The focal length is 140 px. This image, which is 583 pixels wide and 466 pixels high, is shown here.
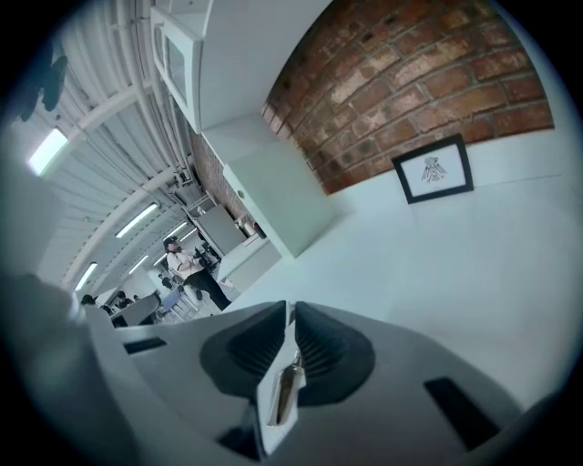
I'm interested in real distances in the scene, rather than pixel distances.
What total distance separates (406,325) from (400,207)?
0.939 feet

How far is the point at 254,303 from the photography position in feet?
1.023

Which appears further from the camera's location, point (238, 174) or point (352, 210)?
point (352, 210)

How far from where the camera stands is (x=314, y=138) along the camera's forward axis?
439mm

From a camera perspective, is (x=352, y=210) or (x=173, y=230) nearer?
(x=352, y=210)

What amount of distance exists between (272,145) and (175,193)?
150.35 inches

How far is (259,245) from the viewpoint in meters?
1.034

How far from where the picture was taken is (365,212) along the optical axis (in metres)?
0.380

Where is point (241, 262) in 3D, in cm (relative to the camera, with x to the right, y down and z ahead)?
(-36.6, 20.0, 92.2)

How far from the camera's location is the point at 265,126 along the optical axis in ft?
1.438

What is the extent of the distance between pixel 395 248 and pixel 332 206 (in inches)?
11.96

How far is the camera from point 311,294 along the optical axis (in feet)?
0.786

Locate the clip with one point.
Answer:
[284,389]

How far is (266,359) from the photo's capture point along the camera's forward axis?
0.245 ft

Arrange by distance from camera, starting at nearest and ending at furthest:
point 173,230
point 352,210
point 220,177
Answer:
point 352,210
point 220,177
point 173,230

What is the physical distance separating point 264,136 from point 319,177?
273 millimetres

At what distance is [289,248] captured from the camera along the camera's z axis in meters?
0.384

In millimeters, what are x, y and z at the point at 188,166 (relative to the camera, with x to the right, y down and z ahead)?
(-1984, -1283, 2043)
